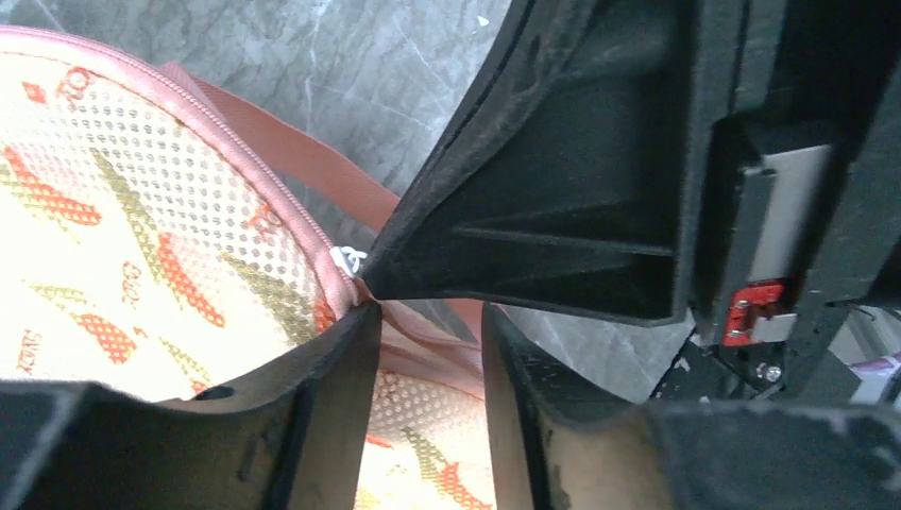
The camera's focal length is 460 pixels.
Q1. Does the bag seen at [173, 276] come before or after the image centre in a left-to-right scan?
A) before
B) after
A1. A)

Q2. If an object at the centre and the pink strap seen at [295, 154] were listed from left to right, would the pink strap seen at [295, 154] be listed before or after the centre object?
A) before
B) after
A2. A)

